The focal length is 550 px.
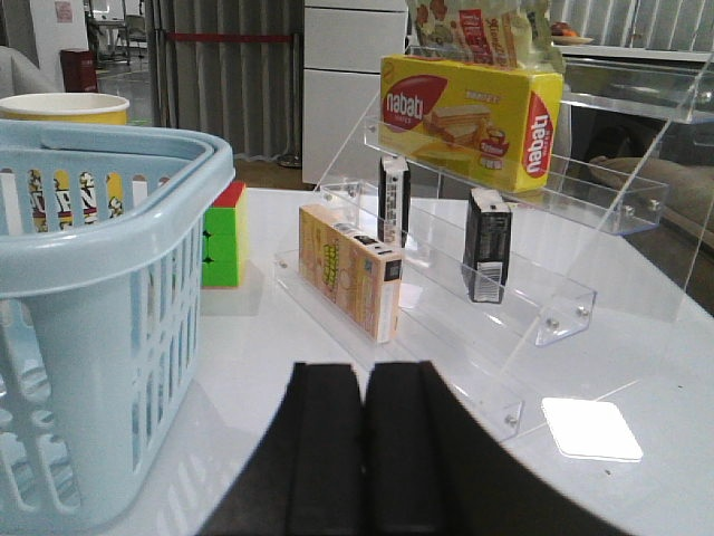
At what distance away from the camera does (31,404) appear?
0.821 ft

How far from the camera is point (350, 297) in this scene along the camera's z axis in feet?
1.657

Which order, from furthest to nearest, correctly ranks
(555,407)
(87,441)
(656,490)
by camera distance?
(555,407)
(656,490)
(87,441)

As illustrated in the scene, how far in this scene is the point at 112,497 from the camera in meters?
0.296

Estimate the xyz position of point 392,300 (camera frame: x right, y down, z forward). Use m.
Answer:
(0.033, 0.040, 0.473)

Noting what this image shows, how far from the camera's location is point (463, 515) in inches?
2.77

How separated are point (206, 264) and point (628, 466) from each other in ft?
1.341

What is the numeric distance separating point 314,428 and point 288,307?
46.0 centimetres

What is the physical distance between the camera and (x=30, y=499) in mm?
285

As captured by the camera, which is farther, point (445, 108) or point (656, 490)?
point (445, 108)

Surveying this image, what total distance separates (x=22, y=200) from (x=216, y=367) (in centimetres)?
19.0

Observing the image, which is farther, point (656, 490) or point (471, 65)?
point (471, 65)

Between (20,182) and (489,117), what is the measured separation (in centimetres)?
35.7

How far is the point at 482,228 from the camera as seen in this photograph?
1.268 ft

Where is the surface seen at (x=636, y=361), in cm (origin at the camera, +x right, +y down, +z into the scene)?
(25.0, 9.4, 49.0)

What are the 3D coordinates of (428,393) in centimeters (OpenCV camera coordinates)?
(1.4, 2.5, 10.0)

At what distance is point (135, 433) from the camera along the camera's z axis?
302 millimetres

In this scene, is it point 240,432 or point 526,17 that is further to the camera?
point 526,17

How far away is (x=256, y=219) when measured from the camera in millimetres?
773

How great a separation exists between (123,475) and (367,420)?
0.820ft

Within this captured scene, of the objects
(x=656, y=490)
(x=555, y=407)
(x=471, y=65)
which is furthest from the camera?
(x=471, y=65)

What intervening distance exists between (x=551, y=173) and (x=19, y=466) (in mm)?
417

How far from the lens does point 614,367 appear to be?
479 millimetres
